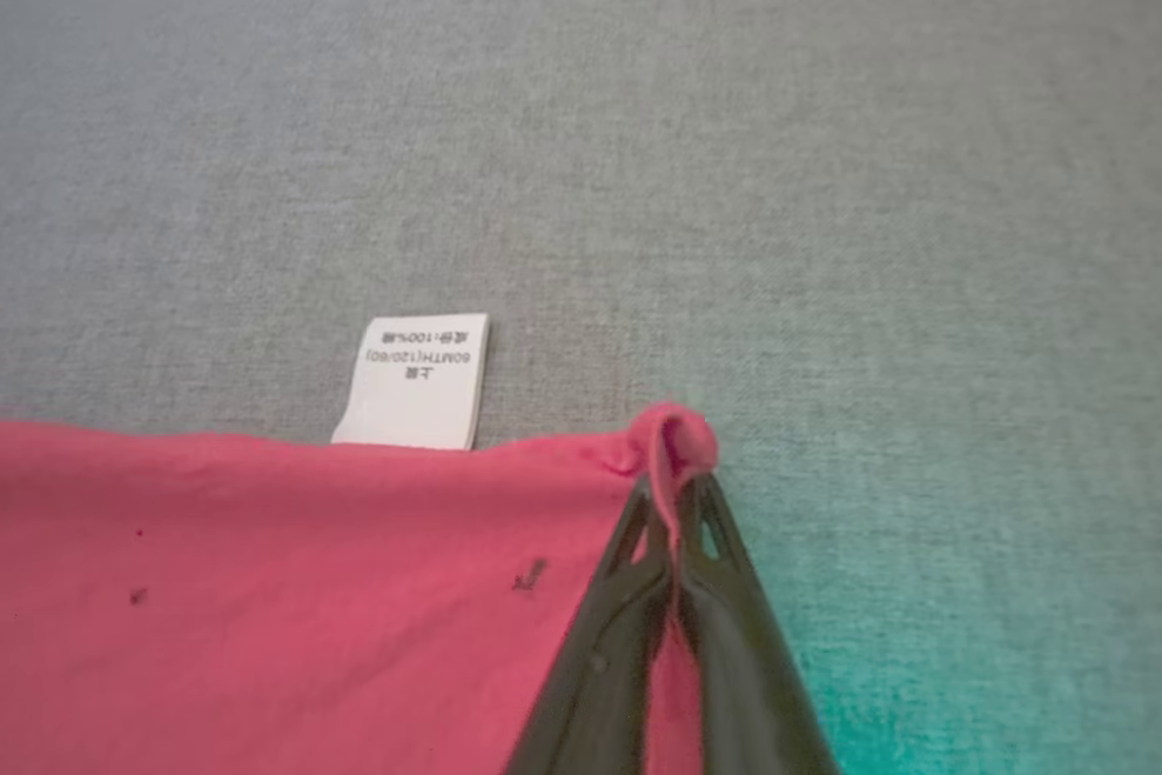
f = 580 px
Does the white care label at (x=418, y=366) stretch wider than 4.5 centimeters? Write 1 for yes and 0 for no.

0

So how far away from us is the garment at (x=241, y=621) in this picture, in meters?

0.101 meters

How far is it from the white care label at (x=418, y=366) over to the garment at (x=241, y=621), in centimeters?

5.6 centimeters

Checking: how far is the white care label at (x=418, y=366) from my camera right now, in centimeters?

11.8 centimeters

